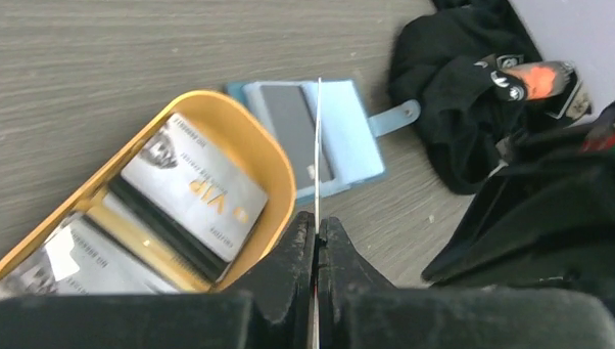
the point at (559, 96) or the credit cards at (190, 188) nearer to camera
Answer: the credit cards at (190, 188)
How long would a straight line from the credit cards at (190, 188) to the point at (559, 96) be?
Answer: approx. 0.584m
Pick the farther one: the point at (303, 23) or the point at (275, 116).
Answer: the point at (303, 23)
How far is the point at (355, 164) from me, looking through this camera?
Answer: approx. 0.398m
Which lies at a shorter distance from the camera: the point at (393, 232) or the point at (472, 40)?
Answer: the point at (393, 232)
